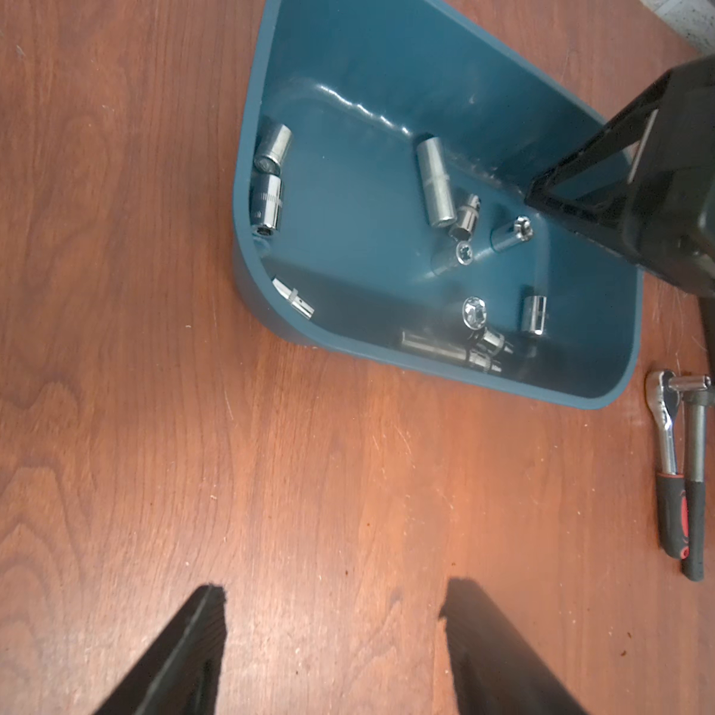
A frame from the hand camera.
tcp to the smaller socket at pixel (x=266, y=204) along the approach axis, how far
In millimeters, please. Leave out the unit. 155
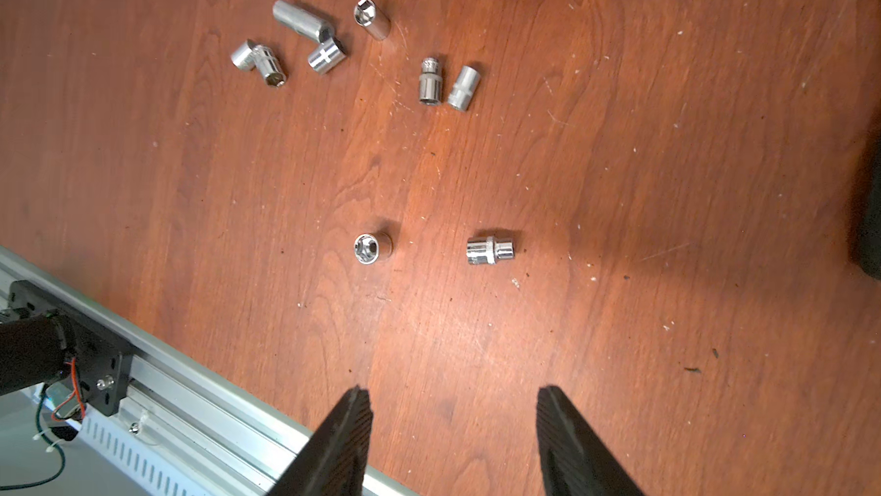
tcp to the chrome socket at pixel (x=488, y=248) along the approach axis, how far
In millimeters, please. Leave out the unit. 110
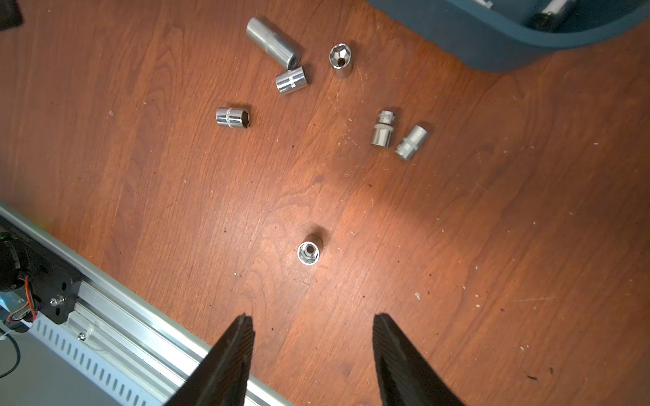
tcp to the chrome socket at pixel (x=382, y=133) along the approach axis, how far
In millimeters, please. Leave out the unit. 118
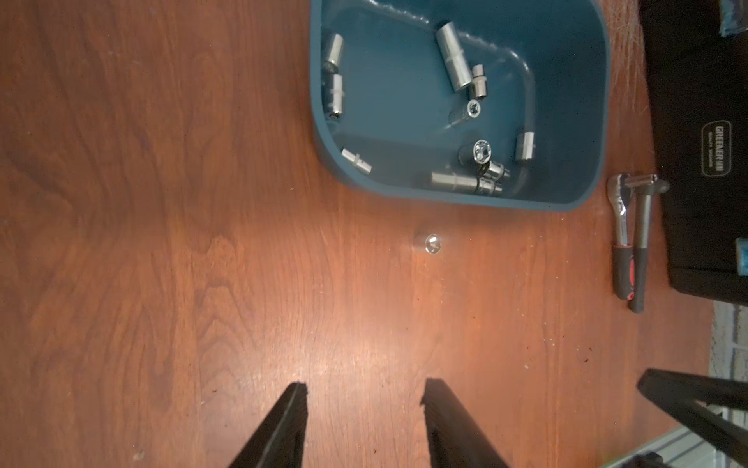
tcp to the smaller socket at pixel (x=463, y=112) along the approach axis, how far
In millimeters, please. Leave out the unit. 188
